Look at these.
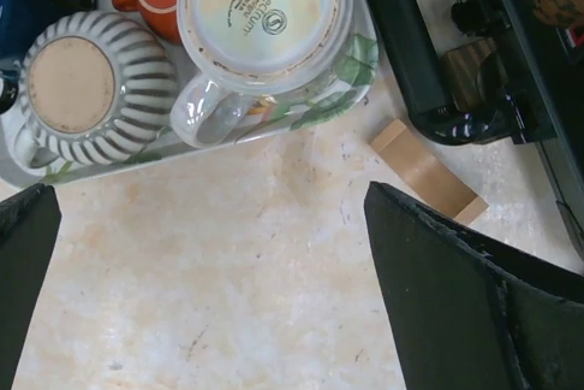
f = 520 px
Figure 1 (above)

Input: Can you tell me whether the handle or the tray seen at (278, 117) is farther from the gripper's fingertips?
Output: The tray.
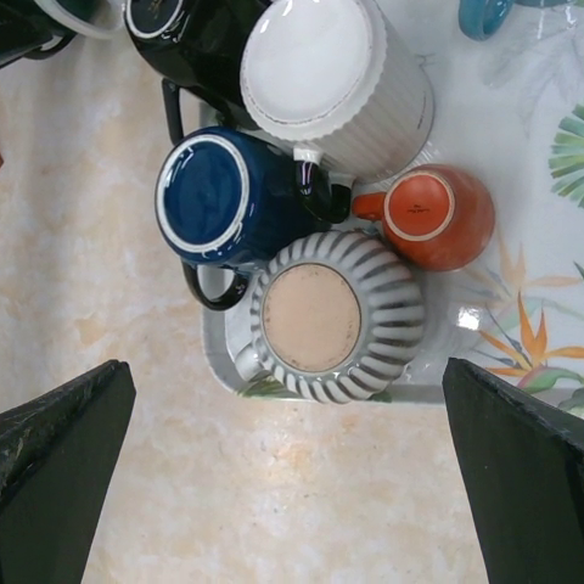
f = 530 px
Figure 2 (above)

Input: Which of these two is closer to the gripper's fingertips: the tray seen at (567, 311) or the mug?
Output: The mug.
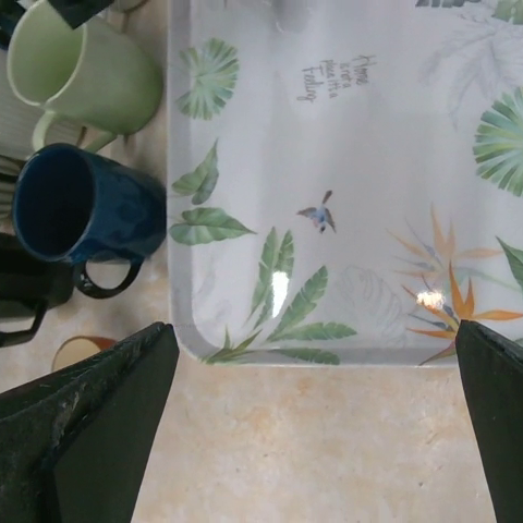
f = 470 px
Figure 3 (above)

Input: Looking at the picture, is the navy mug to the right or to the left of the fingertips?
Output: Left.
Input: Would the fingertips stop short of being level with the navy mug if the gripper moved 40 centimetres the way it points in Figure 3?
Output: No.
